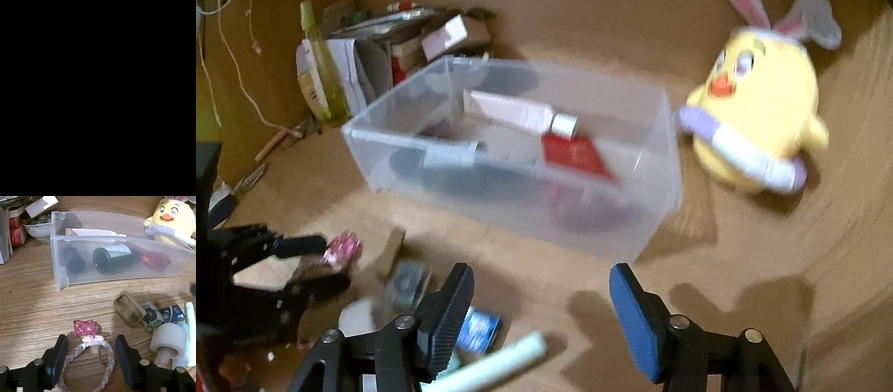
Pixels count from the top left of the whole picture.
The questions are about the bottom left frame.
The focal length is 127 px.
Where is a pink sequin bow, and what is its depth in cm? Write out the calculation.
Pixel: (85, 327)
Opposite edges: (74, 328), (101, 326)
Apparent size = sqrt((101 - 74)^2 + (328 - 326)^2) = 27 px
Real size: about 3.1 cm
Distance from the camera = focal length * real size / apparent size = 127 * 3.1 / 27 = 14.6 cm
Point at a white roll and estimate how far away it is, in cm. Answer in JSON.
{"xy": [168, 341], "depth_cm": 10.1}
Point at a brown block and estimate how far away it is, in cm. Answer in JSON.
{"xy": [129, 310], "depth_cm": 14.1}
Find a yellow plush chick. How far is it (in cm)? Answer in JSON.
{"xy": [173, 222], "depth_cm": 24.0}
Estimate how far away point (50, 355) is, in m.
0.083
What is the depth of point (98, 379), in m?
0.107
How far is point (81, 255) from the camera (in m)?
0.135
